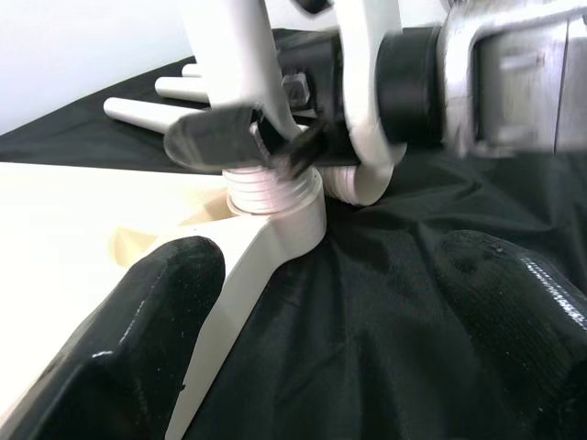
- Compare the depth of the point at [272, 54] and the point at [553, 284]. Which is farther? Reply in plain English.
- I'd go with the point at [272, 54].
- Tell me the distance from the viewpoint to the point at [351, 377]. Reply in plain English.
- Around 16.6 cm.
- How much distance separates the camera from the point at [265, 375]? Reply in plain English.
- That's 17.2 cm.
- Depth of the point at [127, 392] from the viewer? Reply in plain English.
- It's roughly 6.1 cm from the lens.
- which is nearer, the point at [53, 140] or the point at [362, 27]
Reply in plain English.
- Pretty sure it's the point at [362, 27].
- If I drew a straight line from the point at [553, 284] to the point at [351, 377], how long would it be? Reply in plain English.
- Roughly 11.8 cm in a straight line.
